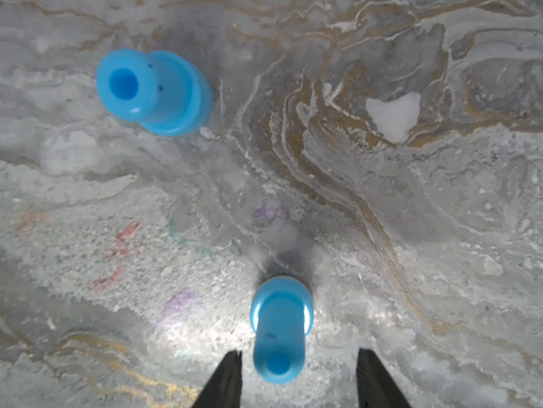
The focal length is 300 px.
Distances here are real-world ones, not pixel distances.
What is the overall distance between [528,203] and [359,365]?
0.316 feet

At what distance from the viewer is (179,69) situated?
0.323ft

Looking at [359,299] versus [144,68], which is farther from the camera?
[359,299]

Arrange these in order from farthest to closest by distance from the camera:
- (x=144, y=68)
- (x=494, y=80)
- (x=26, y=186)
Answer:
(x=26, y=186) > (x=494, y=80) > (x=144, y=68)

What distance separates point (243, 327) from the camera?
140 mm

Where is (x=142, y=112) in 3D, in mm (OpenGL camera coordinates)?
(-36, 24, -89)

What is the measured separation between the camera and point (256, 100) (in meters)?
0.12

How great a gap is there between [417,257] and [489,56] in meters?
0.08

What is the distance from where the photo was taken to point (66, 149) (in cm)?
13.0

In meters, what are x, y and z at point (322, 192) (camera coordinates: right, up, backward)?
(0.021, 0.004, -0.123)

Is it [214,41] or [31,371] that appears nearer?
[214,41]

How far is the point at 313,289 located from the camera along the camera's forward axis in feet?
0.43

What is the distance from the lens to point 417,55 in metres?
0.11

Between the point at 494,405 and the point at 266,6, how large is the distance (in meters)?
0.20

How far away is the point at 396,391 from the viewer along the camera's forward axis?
2.86 inches

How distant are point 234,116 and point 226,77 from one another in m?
0.01

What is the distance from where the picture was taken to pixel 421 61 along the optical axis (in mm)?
109

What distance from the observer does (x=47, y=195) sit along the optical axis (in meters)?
0.14

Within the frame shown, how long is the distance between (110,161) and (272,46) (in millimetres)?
77

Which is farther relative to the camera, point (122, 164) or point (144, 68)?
point (122, 164)

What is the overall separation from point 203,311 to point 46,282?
69 millimetres

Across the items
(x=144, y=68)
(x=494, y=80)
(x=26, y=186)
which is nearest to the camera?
(x=144, y=68)

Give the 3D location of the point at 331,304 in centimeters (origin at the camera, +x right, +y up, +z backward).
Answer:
(2.7, -4.2, -13.3)
